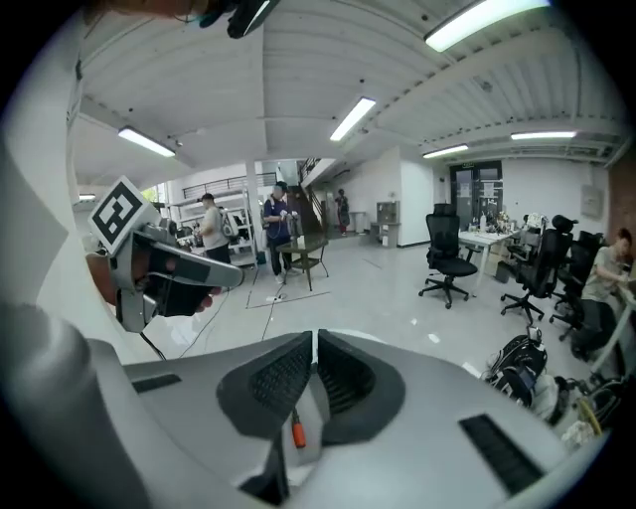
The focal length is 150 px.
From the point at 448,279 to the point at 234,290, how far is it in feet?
10.086

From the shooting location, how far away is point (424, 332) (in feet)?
3.658

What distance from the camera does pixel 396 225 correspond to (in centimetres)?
350.7

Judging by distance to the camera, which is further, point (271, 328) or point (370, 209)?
point (370, 209)

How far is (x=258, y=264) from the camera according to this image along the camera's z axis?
3282 millimetres

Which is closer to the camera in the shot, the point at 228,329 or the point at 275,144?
the point at 228,329

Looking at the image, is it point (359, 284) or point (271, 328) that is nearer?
point (271, 328)

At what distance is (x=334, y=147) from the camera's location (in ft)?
9.994

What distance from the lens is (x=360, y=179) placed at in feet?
14.253

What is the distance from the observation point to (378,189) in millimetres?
3850

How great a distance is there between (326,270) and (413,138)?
3493 millimetres

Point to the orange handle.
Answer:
(296,435)

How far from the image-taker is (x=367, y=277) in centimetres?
229.8

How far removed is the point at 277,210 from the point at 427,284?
7.991ft

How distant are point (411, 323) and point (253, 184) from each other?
3.720m

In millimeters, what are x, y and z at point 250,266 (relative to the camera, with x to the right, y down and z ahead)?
(-1546, 214, 3233)

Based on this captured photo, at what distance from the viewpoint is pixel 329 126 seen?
86.46 inches

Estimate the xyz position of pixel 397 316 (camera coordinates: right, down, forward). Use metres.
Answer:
(0.803, 0.611, 1.395)
